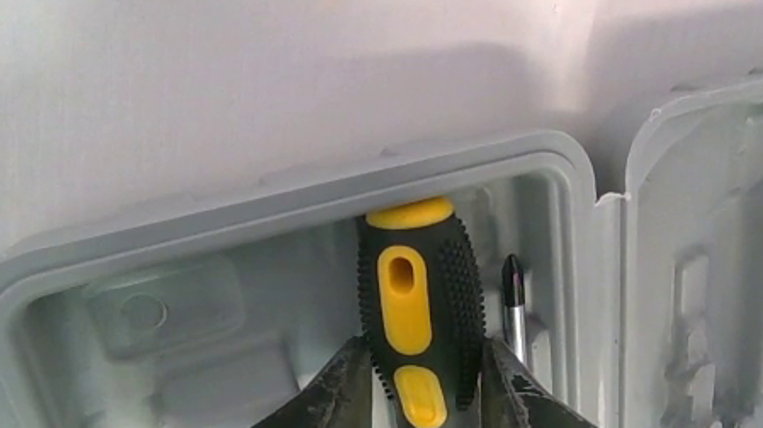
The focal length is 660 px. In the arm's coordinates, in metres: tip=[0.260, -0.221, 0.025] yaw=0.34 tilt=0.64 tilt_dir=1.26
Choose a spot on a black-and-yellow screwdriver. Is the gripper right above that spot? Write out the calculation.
Black-and-yellow screwdriver: at (405, 291)
Spot straight below the gripper: (425, 356)
Gap right in the picture ~ -0.008 m
Gap up in the picture ~ 0.021 m
Picture right, in the arm's axes = (cos(yaw), sin(yaw)) = (cos(0.34), sin(0.34)) = (0.943, 0.333)
Picture up, in the arm's axes = (-sin(yaw), cos(yaw)) = (-0.333, 0.943)
Move = gap right * picture right + gap up * picture up = -0.008 * (0.943, 0.333) + 0.021 * (-0.333, 0.943) = (-0.015, 0.017) m
Goal = tip + move = (0.260, -0.221) + (-0.015, 0.017) = (0.245, -0.204) m
Distance to move = sqrt((-0.015)**2 + 0.017**2) = 0.023 m
Lined up (within 0.02 m)? 0.023 >= 0.02, so no
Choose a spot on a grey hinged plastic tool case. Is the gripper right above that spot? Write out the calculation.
Grey hinged plastic tool case: at (226, 206)
Spot straight below the gripper: (425, 356)
Gap right in the picture ~ -0.039 m
Gap up in the picture ~ 0.040 m
Picture right, in the arm's axes = (cos(yaw), sin(yaw)) = (cos(0.34), sin(0.34)) = (0.943, 0.333)
Picture up, in the arm's axes = (-sin(yaw), cos(yaw)) = (-0.333, 0.943)
Move = gap right * picture right + gap up * picture up = -0.039 * (0.943, 0.333) + 0.040 * (-0.333, 0.943) = (-0.050, 0.025) m
Goal = tip + move = (0.260, -0.221) + (-0.050, 0.025) = (0.210, -0.196) m
Distance to move = sqrt((-0.050)**2 + 0.025**2) = 0.056 m
Lined up (within 0.02 m)? 0.056 >= 0.02, so no
